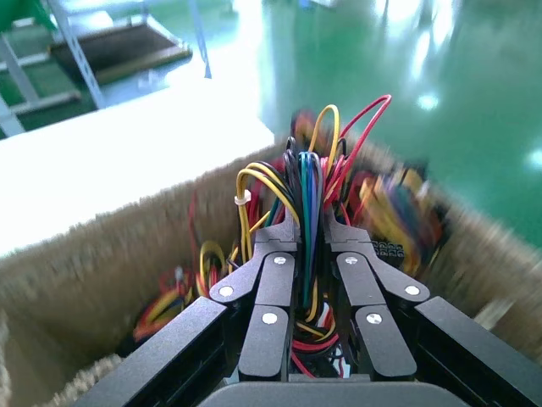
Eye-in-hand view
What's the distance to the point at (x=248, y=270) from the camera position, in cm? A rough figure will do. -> 11 centimetres
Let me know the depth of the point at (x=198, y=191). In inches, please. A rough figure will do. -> 11 inches
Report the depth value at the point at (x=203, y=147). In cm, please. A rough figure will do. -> 73 centimetres
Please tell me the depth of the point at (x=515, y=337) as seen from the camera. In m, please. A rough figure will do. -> 0.22 metres
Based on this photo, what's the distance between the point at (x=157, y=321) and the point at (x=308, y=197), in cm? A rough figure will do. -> 21 centimetres
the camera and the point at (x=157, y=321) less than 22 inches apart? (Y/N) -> Y
